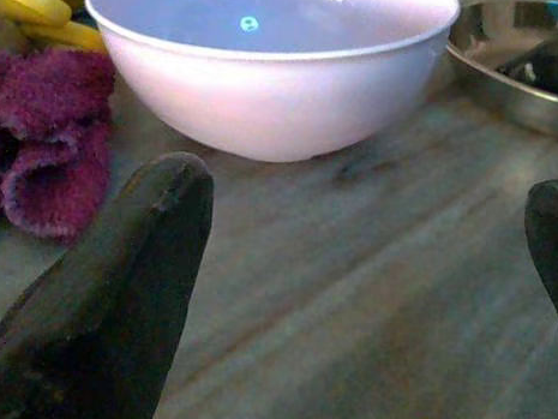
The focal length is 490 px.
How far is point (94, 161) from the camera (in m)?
0.172
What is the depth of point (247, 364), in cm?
12.0
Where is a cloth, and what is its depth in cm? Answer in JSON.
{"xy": [29, 118], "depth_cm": 15.7}
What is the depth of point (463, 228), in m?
0.166
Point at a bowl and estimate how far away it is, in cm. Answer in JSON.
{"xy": [325, 15], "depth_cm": 24.7}
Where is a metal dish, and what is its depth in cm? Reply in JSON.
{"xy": [491, 33], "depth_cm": 29.2}
